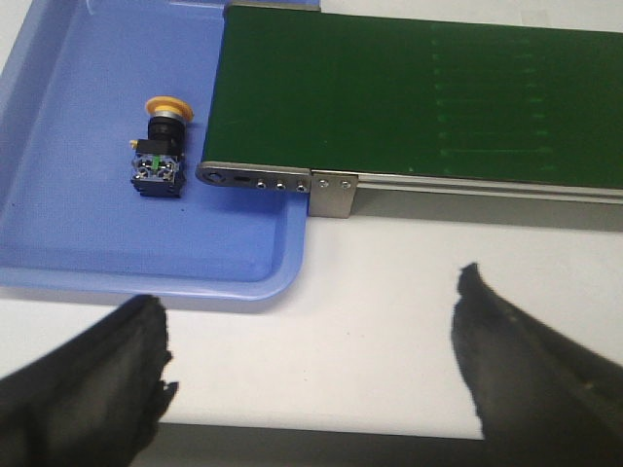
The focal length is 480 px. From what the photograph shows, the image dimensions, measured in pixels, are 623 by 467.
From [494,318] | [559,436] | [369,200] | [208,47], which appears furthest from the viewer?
[208,47]

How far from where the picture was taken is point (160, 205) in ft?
1.269

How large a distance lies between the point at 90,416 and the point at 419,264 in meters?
0.321

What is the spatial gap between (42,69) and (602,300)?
502mm

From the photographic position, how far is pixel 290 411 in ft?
1.070

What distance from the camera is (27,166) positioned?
0.396 metres

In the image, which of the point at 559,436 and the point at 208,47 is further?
the point at 208,47

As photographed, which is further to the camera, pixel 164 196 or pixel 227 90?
pixel 164 196

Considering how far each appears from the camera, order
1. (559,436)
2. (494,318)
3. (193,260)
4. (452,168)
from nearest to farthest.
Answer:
(559,436)
(494,318)
(452,168)
(193,260)

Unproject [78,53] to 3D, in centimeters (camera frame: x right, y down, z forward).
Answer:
(-21.6, -14.9, 44.7)

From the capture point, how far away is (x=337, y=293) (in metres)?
0.364

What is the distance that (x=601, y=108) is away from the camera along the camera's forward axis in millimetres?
358

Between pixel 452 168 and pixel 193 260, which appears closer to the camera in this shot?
pixel 452 168

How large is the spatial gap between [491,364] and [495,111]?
291mm

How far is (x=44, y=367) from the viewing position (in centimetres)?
7.9

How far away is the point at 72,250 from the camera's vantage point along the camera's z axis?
14.48 inches

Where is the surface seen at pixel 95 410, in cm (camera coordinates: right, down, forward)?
(-3.8, 3.4, 8.5)

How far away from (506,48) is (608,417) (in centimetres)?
36.9

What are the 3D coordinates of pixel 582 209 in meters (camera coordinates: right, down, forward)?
(0.221, -0.004, 0.397)

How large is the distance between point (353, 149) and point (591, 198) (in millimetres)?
169

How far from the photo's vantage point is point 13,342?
33.7 centimetres

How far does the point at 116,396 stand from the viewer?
0.092 m

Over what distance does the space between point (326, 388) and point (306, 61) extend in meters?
0.241
